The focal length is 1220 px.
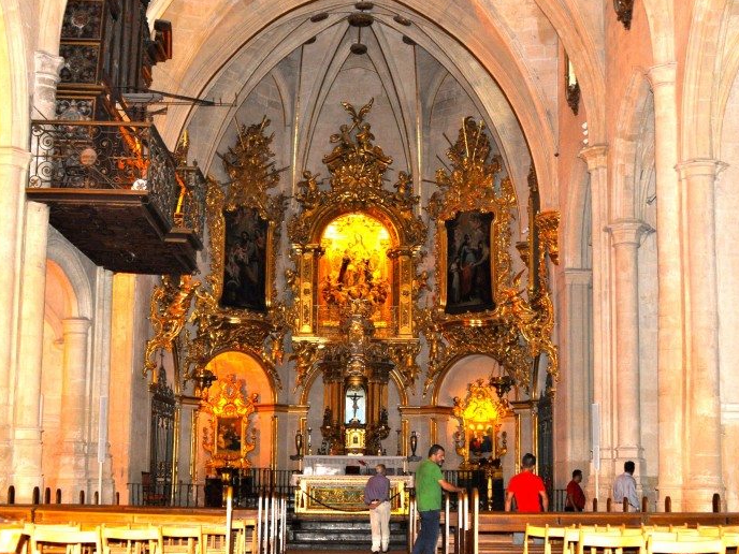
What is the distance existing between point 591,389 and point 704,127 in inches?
337

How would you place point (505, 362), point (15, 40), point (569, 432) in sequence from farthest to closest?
point (505, 362) > point (569, 432) > point (15, 40)

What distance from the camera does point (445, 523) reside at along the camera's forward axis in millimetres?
12243

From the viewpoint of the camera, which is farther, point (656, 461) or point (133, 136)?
point (656, 461)

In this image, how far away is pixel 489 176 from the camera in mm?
31344

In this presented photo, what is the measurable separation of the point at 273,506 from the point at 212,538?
1156 mm

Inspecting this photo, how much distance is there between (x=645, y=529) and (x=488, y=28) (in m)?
19.3

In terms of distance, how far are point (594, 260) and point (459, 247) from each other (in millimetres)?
10728

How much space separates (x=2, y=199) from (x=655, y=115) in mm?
8828

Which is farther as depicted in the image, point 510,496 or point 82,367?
point 82,367

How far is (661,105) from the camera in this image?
16958 millimetres

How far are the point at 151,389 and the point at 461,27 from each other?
10.5 m

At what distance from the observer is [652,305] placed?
67.8ft

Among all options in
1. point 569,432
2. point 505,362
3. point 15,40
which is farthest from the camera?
point 505,362

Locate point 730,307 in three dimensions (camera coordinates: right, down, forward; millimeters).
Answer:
(4969, 421, 16756)

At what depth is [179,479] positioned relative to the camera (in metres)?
28.9

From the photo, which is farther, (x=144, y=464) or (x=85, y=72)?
(x=144, y=464)

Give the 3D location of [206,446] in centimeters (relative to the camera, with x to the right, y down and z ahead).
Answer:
(-408, 424, 3051)

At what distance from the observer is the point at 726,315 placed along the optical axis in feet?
54.9

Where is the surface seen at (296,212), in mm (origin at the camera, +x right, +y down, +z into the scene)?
(-1964, -1760, 32962)

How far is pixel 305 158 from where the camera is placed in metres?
33.1

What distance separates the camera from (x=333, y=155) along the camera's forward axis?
3275 centimetres

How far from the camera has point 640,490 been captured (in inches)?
757
